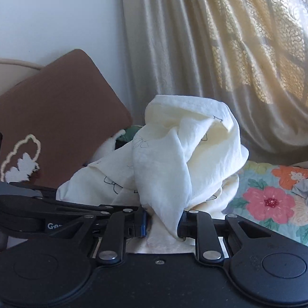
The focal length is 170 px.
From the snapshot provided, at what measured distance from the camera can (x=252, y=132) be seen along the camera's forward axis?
0.71 m

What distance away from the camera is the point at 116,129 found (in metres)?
0.64

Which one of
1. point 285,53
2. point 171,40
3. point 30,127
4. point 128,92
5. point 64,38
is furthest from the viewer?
point 128,92

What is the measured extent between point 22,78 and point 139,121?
0.72m

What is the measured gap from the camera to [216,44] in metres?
0.64

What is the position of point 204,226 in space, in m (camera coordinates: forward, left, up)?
(0.077, -0.024, -0.034)

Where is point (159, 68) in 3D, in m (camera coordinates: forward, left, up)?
(0.859, -0.026, 0.453)

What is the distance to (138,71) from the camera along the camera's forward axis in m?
0.92

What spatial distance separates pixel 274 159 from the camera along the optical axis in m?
0.67

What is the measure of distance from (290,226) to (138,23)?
43.80 inches

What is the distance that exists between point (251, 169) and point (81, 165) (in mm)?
563

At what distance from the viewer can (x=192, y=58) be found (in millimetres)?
749

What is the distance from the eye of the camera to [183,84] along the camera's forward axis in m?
0.85

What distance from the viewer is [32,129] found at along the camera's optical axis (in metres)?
0.38

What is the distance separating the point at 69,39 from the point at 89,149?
1.897ft

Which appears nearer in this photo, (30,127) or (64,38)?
(30,127)

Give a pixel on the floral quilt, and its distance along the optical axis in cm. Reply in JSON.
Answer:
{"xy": [267, 204], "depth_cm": 38.8}

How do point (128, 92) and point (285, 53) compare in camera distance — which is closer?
point (285, 53)
